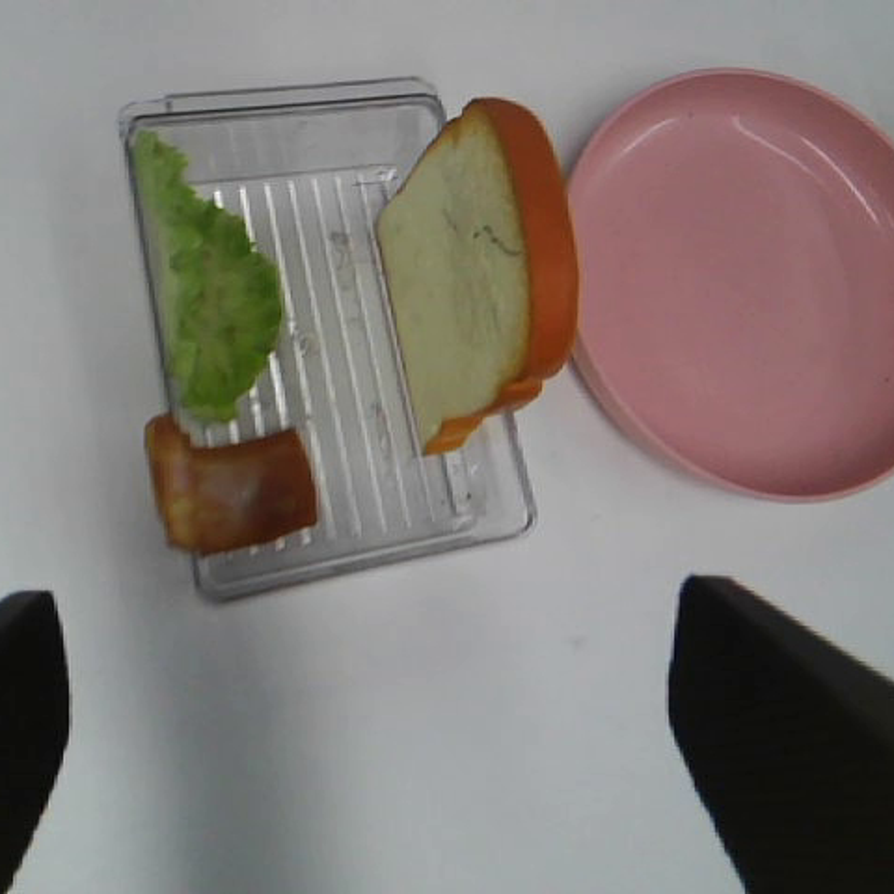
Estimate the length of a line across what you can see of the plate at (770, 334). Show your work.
Real size ~ 20.6 cm
Edge pixels: (758, 73), (777, 497)
Apparent size = sqrt((777 - 758)**2 + (497 - 73)**2) = 424 px
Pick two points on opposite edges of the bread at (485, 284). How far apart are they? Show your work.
Real size ~ 10.3 cm
Edge pixels: (452, 121), (510, 406)
Apparent size = sqrt((510 - 452)**2 + (406 - 121)**2) = 291 px
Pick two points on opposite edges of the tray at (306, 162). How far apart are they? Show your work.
Real size ~ 20.1 cm
Edge pixels: (266, 89), (369, 564)
Apparent size = sqrt((369 - 266)**2 + (564 - 89)**2) = 486 px
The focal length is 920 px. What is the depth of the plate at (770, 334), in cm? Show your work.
Depth = focal length * real size / apparent size = 920 * 20.6 / 424 = 44.7 cm
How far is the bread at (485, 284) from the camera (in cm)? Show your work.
Depth = focal length * real size / apparent size = 920 * 10.3 / 291 = 32.6 cm
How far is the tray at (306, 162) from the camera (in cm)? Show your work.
Depth = focal length * real size / apparent size = 920 * 20.1 / 486 = 38.0 cm
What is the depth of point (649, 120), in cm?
45.2
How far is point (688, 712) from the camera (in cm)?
11.6
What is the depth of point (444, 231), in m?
0.344
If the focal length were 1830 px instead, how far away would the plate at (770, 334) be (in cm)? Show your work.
Depth = focal length * real size / apparent size = 1830 * 20.6 / 424 = 88.9 cm
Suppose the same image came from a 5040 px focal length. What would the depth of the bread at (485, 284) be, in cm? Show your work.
Depth = focal length * real size / apparent size = 5040 * 10.3 / 291 = 178.4 cm
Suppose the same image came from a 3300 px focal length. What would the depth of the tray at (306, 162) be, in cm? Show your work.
Depth = focal length * real size / apparent size = 3300 * 20.1 / 486 = 136.5 cm
